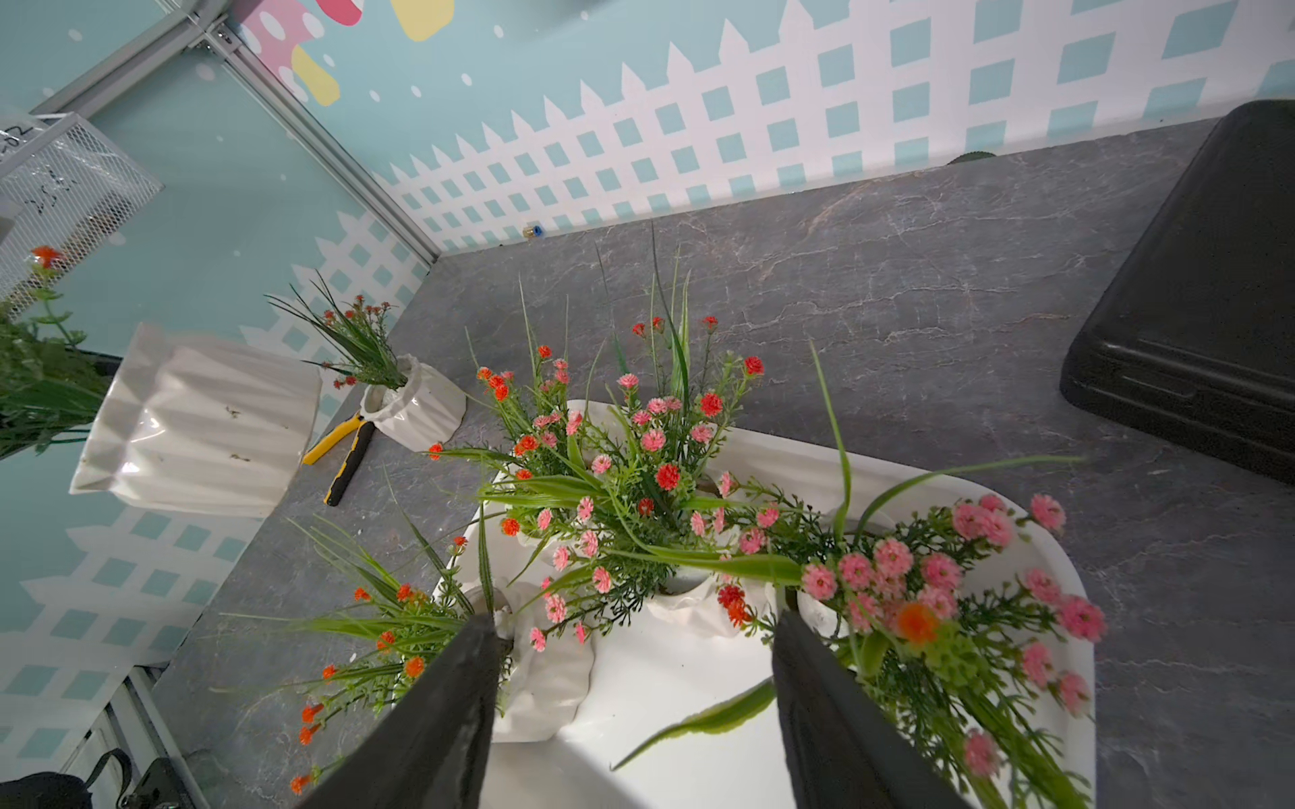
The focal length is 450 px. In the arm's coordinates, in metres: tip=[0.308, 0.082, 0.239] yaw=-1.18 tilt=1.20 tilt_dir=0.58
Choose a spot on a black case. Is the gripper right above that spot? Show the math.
Black case: at (1148, 366)
Where the gripper would land: (759, 711)
Gap right in the image ≈ 0.198 m
Gap up in the image ≈ 0.131 m
Image right, in the arm's axes = (cos(yaw), sin(yaw)) = (cos(-1.18), sin(-1.18)) = (0.381, -0.925)
Image up, in the arm's axes = (-sin(yaw), cos(yaw)) = (0.925, 0.381)
Move = gap right × image right + gap up × image up = 0.198 × (0.381, -0.925) + 0.131 × (0.925, 0.381) = (0.197, -0.133) m
New position = tip + move = (0.308, 0.082) + (0.197, -0.133) = (0.505, -0.051) m
Distance to move = √(0.197² + (-0.133)²) = 0.238 m
Lined up (within 0.02 m)? 0.238 ≥ 0.02, so no
